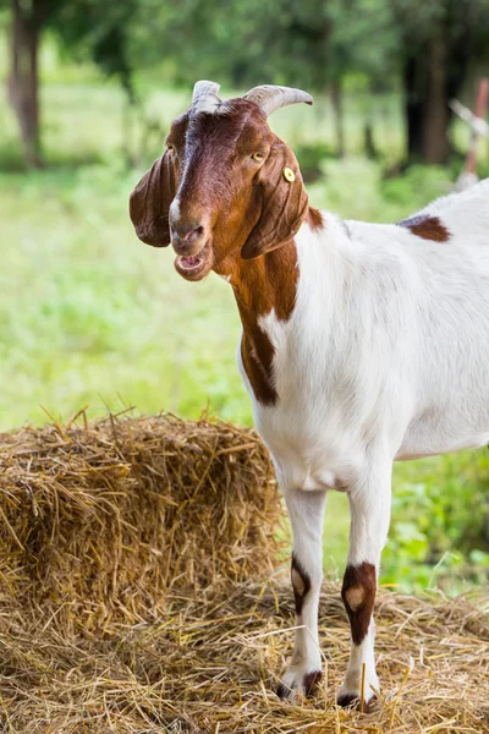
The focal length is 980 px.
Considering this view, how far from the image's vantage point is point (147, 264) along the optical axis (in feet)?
32.0

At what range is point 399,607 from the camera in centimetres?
394

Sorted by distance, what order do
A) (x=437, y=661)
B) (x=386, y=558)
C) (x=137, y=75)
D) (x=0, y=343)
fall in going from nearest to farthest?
(x=437, y=661)
(x=386, y=558)
(x=0, y=343)
(x=137, y=75)

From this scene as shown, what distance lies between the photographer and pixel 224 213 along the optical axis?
252 centimetres

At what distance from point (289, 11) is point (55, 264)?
5095 millimetres

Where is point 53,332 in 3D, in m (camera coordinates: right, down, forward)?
(-1.69, -0.31, 8.63)

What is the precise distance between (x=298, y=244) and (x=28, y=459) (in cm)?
135

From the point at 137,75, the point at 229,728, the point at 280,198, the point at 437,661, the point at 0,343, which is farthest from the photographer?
the point at 137,75

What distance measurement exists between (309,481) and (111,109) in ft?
51.0

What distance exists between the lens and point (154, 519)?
377cm

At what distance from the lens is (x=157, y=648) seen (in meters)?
3.55

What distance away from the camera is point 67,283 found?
9477 millimetres

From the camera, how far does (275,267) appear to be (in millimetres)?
2877

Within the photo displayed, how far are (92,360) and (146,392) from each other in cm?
85

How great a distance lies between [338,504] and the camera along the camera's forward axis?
6.67 metres

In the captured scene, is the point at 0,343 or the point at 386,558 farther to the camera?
the point at 0,343

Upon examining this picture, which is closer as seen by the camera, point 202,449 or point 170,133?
point 170,133

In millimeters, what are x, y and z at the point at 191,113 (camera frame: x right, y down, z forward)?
(-139, -662, 2559)

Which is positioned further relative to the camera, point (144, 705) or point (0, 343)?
point (0, 343)

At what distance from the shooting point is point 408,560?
5.34 metres

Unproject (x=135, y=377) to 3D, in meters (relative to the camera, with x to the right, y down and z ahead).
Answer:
(-0.89, 0.08, 7.97)

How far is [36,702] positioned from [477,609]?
1.82m

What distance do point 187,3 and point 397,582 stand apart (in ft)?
33.6
